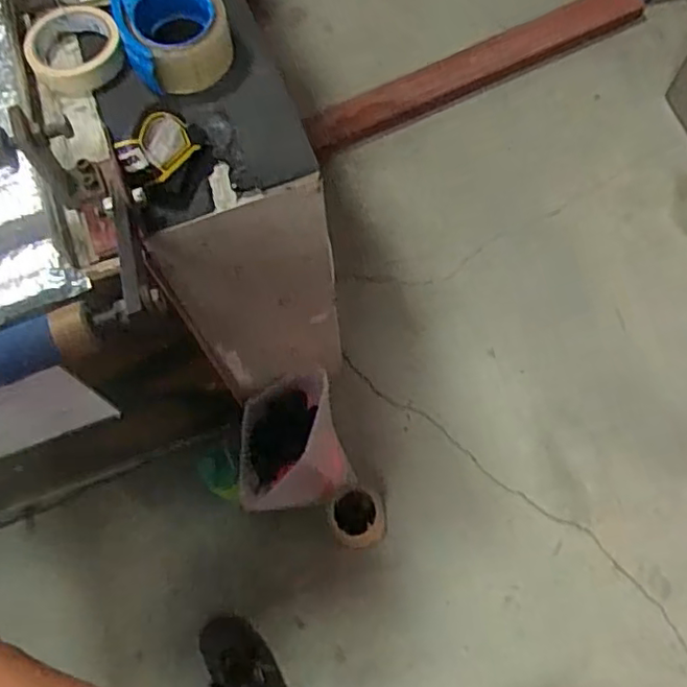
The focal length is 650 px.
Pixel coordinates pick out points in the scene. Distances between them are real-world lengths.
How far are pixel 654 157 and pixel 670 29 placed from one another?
0.36 metres

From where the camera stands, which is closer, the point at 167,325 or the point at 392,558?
the point at 167,325

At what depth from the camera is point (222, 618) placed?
121.9 cm

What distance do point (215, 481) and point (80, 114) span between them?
26.71 inches

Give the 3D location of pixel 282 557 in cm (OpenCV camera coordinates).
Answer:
(-11.6, 40.4, 123.1)

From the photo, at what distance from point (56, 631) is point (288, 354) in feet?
2.37

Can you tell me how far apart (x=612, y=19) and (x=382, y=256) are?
2.789ft

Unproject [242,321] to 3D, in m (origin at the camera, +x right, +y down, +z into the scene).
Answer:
(-0.126, -0.028, 0.801)

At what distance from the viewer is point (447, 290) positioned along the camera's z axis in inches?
55.07

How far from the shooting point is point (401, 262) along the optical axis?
4.621 feet

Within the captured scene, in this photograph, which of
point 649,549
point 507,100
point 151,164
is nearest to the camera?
point 151,164

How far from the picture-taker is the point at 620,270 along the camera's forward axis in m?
1.38

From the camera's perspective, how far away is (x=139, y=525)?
1231 mm

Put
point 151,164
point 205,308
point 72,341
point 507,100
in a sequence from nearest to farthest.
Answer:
point 151,164 → point 72,341 → point 205,308 → point 507,100

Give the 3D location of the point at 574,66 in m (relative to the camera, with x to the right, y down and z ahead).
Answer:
(0.560, -0.672, 1.555)

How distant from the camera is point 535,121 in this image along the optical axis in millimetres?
1506

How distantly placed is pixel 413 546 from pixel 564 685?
13.26 inches

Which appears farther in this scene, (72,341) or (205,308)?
(205,308)

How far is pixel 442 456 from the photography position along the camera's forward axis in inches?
48.83

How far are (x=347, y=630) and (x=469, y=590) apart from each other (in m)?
0.24

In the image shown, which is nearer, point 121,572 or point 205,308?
point 205,308

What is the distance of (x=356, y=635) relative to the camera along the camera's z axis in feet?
3.93

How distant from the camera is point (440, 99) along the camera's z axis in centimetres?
154.6
